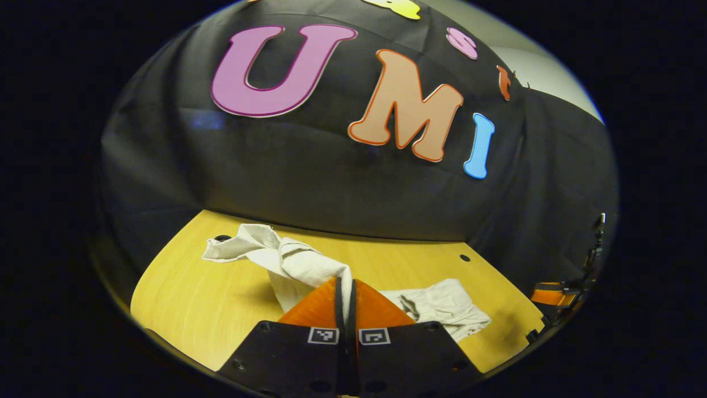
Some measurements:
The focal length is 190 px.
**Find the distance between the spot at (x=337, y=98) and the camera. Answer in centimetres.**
34.5cm

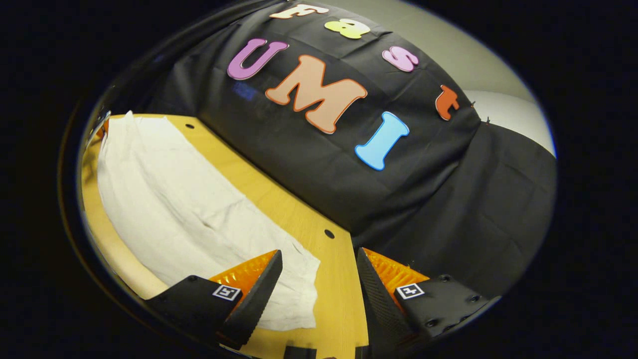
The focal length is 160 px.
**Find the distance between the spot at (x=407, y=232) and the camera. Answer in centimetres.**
76.5cm

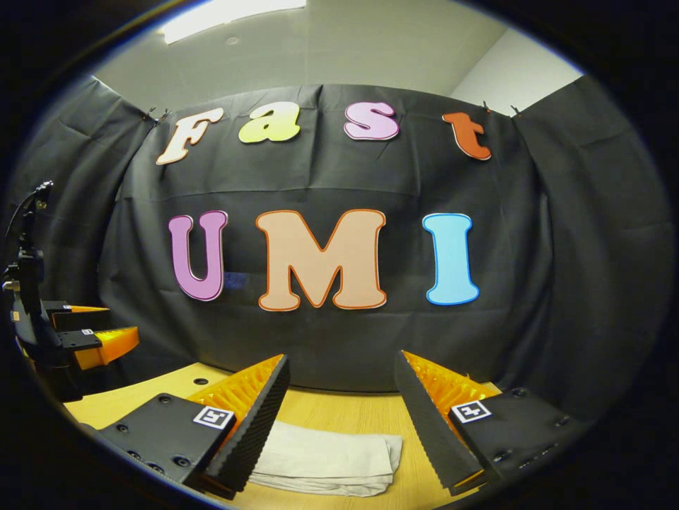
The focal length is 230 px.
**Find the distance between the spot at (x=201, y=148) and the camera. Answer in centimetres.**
61.6cm

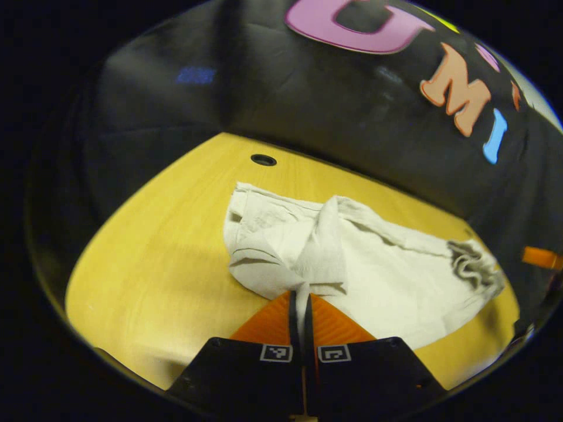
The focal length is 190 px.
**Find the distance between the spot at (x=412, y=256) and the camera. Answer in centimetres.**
22.3cm

